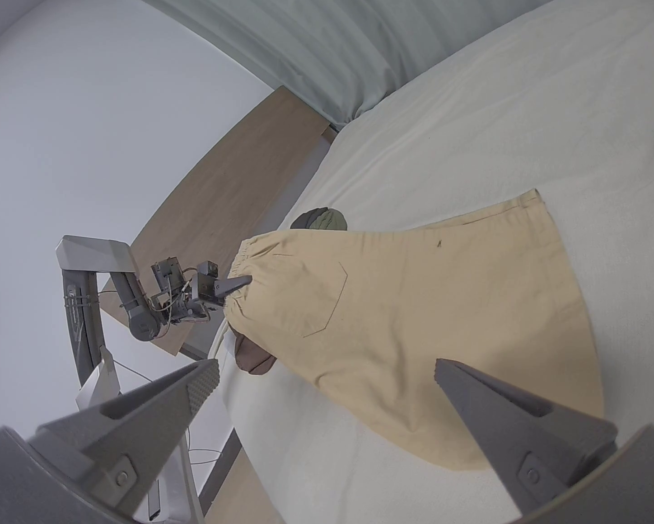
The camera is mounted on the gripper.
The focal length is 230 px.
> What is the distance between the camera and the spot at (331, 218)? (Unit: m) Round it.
0.58
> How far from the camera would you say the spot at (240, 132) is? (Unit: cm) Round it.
105
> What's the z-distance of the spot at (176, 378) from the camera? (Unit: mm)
67
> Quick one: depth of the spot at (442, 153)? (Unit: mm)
402
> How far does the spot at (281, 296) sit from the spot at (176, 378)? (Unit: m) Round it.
0.28
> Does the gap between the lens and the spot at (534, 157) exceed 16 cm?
Yep.
